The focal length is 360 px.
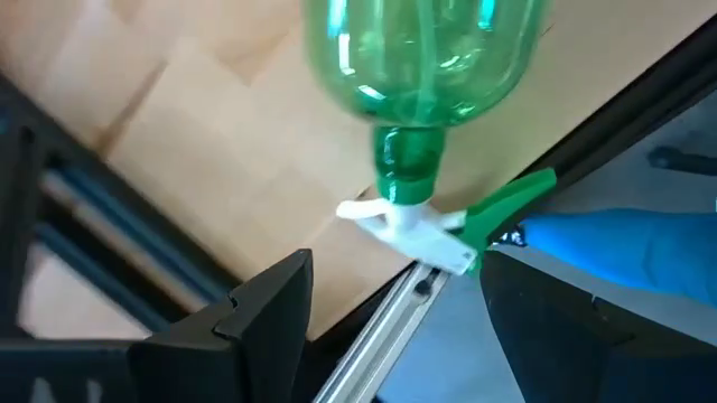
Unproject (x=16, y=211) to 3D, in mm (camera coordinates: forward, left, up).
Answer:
(184, 177, -3)

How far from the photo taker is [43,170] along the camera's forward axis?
0.212 meters

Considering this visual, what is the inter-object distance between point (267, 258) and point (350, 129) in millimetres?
102

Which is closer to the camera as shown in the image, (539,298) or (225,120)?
(539,298)

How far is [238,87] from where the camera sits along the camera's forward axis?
0.201 m

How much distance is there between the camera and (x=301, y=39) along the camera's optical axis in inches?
7.39

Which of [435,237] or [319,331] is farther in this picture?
[319,331]

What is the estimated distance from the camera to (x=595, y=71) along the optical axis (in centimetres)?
17.4

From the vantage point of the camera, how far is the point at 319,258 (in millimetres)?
233

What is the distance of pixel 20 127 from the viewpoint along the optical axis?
0.209m

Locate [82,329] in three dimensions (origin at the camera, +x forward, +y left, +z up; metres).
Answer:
(0.264, 0.205, -0.092)

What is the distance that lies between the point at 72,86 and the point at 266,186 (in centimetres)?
13.0

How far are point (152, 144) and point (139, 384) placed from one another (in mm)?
220

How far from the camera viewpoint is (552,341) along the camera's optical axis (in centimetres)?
7.0

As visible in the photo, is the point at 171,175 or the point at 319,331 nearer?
the point at 171,175

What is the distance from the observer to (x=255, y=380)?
65mm

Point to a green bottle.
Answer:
(426, 67)

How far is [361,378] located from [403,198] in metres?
0.104
